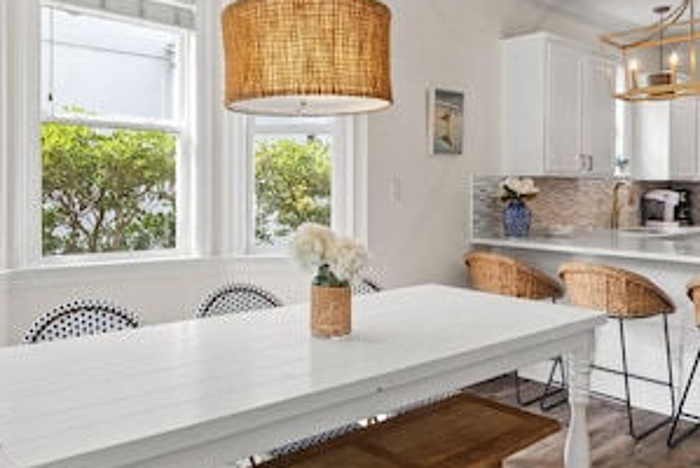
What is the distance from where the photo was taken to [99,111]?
324 centimetres

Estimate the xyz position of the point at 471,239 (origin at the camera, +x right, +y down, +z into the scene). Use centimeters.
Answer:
(80, 3, 443)

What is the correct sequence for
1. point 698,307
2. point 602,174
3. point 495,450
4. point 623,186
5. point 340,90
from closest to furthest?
point 340,90, point 495,450, point 698,307, point 602,174, point 623,186

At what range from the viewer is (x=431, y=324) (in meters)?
2.32

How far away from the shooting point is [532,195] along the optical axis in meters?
4.43

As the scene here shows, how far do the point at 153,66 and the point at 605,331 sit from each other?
3.05m

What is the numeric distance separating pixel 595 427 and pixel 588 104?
2444 millimetres

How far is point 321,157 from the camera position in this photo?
3.81 m

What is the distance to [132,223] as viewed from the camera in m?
3.41

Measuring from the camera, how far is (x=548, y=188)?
527 centimetres

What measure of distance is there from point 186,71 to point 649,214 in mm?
4930

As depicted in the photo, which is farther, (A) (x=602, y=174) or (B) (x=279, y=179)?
(A) (x=602, y=174)

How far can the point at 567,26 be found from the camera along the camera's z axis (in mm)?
5228

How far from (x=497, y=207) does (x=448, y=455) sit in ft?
9.07

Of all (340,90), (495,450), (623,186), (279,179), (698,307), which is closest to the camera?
(340,90)

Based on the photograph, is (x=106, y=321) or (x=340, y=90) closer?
(x=340, y=90)

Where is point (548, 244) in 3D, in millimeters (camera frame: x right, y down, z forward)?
(1233, 53, 4152)

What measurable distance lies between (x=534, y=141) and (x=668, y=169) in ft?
7.59

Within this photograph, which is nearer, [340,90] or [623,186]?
[340,90]

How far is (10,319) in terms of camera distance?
117 inches

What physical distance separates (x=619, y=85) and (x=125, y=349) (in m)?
5.30

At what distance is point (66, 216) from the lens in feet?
10.4

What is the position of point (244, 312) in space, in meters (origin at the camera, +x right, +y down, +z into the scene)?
(-0.43, 0.31, 2.57)
